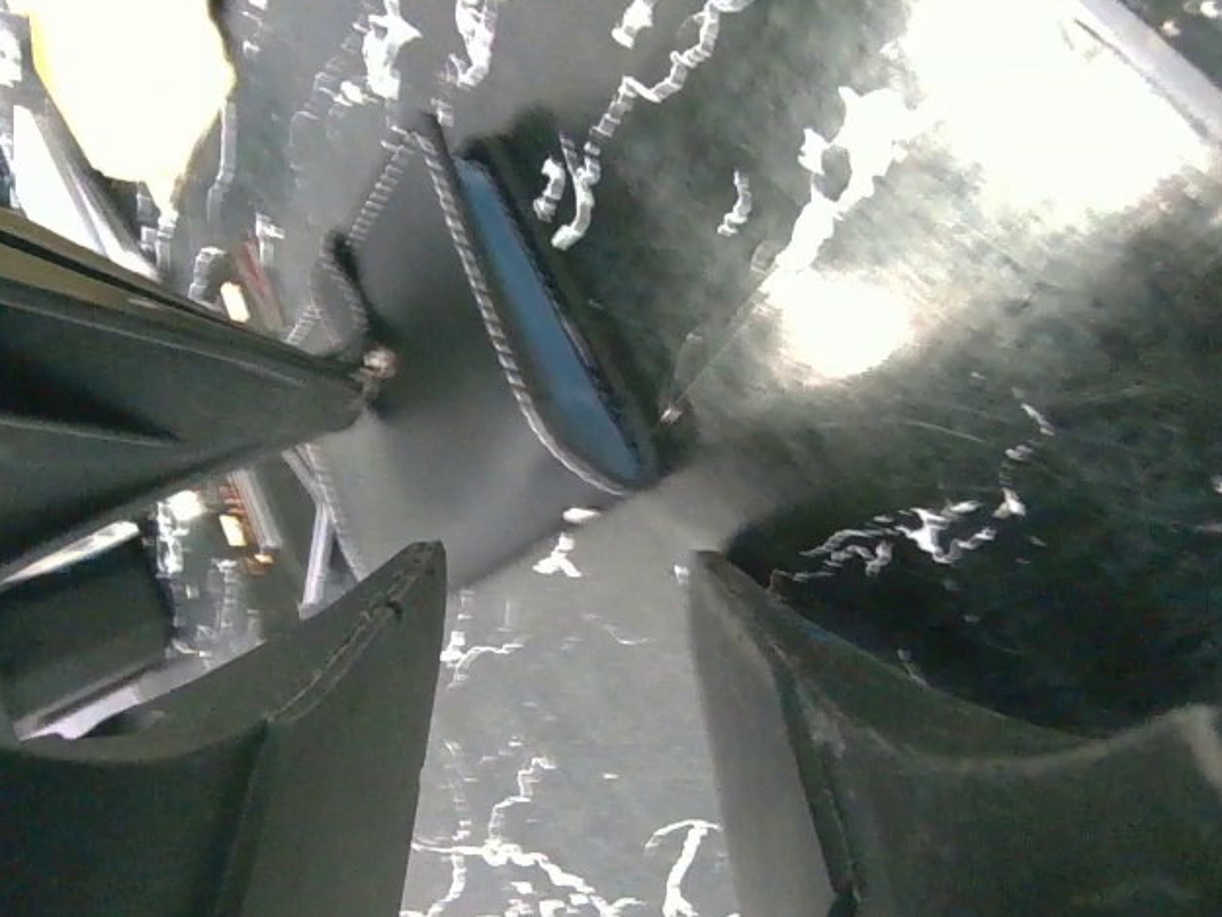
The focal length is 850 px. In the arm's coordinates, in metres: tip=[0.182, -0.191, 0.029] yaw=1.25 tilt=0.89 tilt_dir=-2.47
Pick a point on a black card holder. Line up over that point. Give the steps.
Black card holder: at (497, 442)
Going straight down, the gripper lands at: (636, 529)
Error right in the picture ≈ -0.022 m
Error up in the picture ≈ 0.016 m
Picture right, in the arm's axes = (cos(yaw), sin(yaw)) = (cos(1.25), sin(1.25)) = (0.315, 0.949)
Picture up, in the arm's axes = (-sin(yaw), cos(yaw)) = (-0.949, 0.315)
Move = error right × picture right + error up × picture up = -0.022 × (0.315, 0.949) + 0.016 × (-0.949, 0.315) = (-0.022, -0.016) m
New position = tip + move = (0.182, -0.191) + (-0.022, -0.016) = (0.160, -0.207) m
Length of the move = √((-0.022)² + (-0.016)²) = 0.027 m
Lined up to begin with (within 0.02 m)? 0.027 ≥ 0.02, so no
